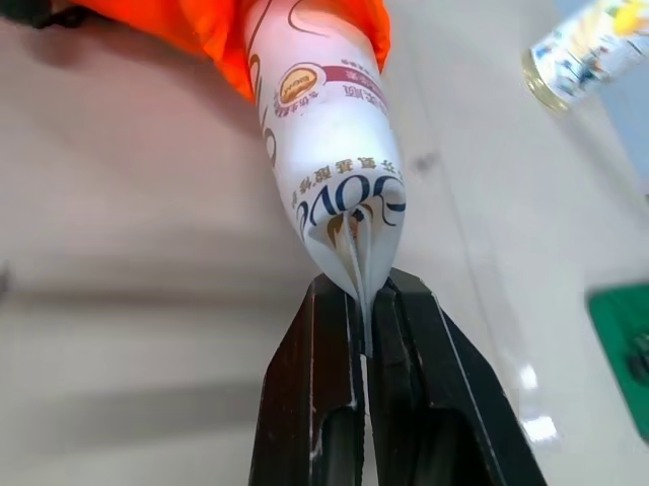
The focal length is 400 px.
### How far off is the white tube seen at (331, 151) from whoever took this picture (cm)? Round it. Format: JSON
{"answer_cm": 8}

### In this picture, how far from the camera is the spot at pixel (377, 335) (cm)? Round it. Format: JSON
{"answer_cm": 7}

### What distance is the spot at pixel (129, 299) from the camera at (cm)? Round it. Format: JSON
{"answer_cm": 12}

### The spot at pixel (85, 280) vs the spot at pixel (297, 117), which is nearer the lens? Format: JSON
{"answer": "spot at pixel (297, 117)"}

### Work out how far the spot at pixel (133, 410) is from the camera's viewpoint. (Unit: cm) Round it. Format: JSON
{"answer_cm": 11}

### Would you say the spot at pixel (509, 343) or the spot at pixel (406, 351) is farther from the camera? Format: JSON
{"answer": "spot at pixel (509, 343)"}

### how far is the spot at pixel (377, 335) from the white tube seen at (331, 151) in real life
(Unit: cm) Round it. Format: JSON
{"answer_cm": 4}

### Straight-line distance, the spot at pixel (406, 351) to the spot at pixel (85, 280) (cm)? Round it. Format: JSON
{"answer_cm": 10}

